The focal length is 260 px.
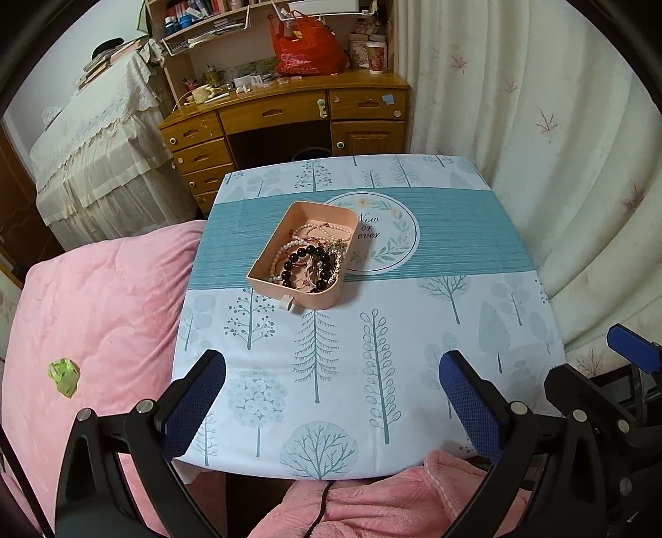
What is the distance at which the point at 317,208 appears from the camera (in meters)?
0.444

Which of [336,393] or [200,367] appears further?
[336,393]

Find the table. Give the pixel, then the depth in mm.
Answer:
(476, 315), 346 mm

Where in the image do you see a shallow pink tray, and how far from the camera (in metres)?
(265,265), 0.398 metres

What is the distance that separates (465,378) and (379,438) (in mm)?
250

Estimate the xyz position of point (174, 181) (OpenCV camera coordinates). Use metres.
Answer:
(-0.883, -0.569, 1.180)

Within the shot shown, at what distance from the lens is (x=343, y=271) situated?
384 millimetres

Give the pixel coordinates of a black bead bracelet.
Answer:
[309, 250]

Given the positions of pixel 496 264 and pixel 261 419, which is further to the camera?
pixel 496 264

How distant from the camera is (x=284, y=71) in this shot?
903 millimetres

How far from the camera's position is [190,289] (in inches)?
16.47

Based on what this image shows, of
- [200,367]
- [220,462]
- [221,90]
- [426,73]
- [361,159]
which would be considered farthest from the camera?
[221,90]

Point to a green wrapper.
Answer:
[64,375]

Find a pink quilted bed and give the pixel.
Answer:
[95, 302]

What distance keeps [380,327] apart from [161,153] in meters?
1.401

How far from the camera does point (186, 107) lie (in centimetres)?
92.6

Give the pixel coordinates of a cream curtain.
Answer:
(559, 145)

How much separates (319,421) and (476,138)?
0.760 meters

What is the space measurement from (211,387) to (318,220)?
0.410m

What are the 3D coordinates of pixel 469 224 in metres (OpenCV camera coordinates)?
(0.279, -0.112, 0.442)

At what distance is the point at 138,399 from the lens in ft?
1.397

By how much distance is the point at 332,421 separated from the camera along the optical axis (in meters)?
0.292

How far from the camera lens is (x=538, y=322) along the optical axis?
0.322 m
